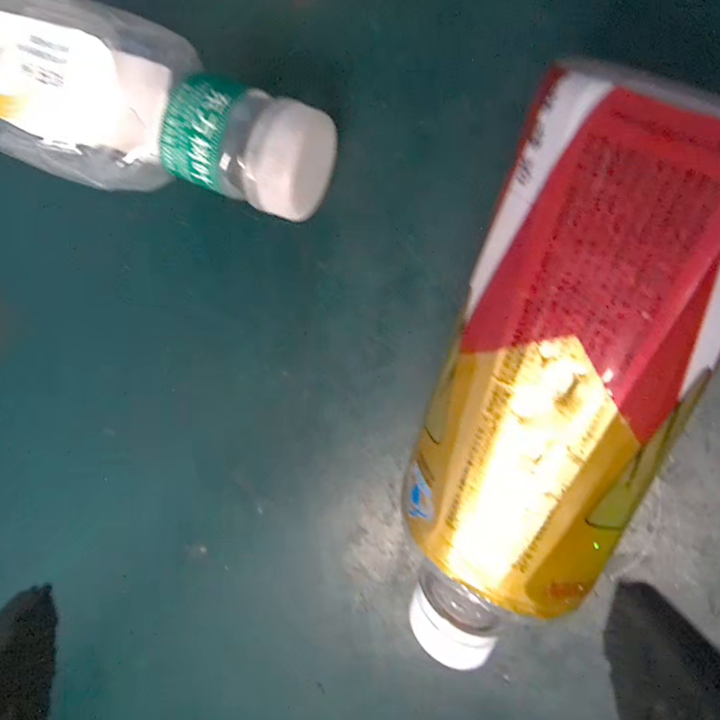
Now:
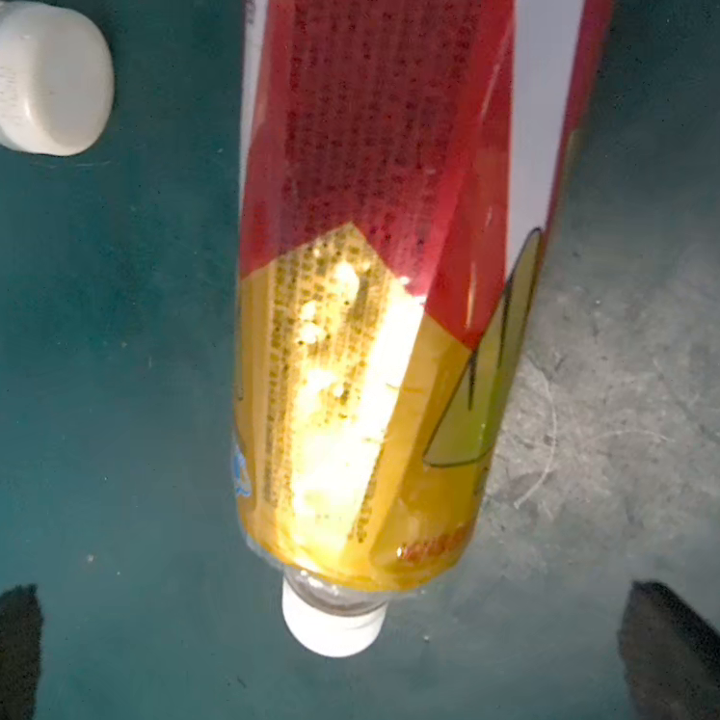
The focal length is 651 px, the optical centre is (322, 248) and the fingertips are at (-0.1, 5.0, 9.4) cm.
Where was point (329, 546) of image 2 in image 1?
[494, 570]
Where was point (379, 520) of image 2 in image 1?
[540, 558]
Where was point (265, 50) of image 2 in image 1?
[535, 206]
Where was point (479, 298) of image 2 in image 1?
[658, 409]
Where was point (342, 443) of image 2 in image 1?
[526, 493]
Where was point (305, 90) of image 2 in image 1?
[562, 241]
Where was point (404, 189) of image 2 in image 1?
[623, 323]
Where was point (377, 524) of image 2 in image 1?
[538, 561]
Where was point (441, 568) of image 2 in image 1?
[566, 609]
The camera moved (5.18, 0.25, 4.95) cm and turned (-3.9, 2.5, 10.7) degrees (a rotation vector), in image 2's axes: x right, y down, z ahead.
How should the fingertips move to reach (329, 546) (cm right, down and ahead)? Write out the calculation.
Match in image 1: (494, 570)
Lens distortion: small
With the camera's turn undone = (494, 570) rotated by (3.9, -2.5, -10.7) degrees = (510, 480)
Disparity in x = 510 - 329 = 181 px
Pixels from centre = 510 - 322 = 188 px
Depth = (focal length * move right - pixels from centre * move ahead) / disparity = (651 * 5.18 - 188 * 4.95) / 181 = (3372.18 - 930.6) / 181 = 2441.58 / 181 = 13.5 cm
Right of the camera ≈ 0.1 cm
Down from the camera ≈ 5.8 cm
Offset = (right, down, depth) - fingertips = (0.1, 5.8, 13.5) - (-0.1, 5.0, 9.4) = (0.2, 0.8, 4.1) cm
Would closing now pinch that exact spot? no
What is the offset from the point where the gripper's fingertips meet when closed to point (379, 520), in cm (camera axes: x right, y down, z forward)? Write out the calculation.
Match in image 1: (540, 558)
Lens distortion: small
With the camera's turn undone = (540, 558) rotated by (3.9, -2.5, -10.7) degrees = (551, 461)
Disparity in x = 551 - 379 = 172 px
Pixels from centre = 551 - 322 = 229 px
Depth = (focal length * move right - pixels from centre * move ahead) / disparity = (651 * 5.18 - 229 * 4.95) / 172 = (3372.18 - 1133.55) / 172 = 2238.63 / 172 = 13.0 cm
Right of the camera ≈ 1.1 cm
Down from the camera ≈ 5.1 cm
Offset = (right, down, depth) - fingertips = (1.1, 5.1, 13.0) - (-0.1, 5.0, 9.4) = (1.2, 0.1, 3.6) cm
Would closing now pinch that exact spot? no
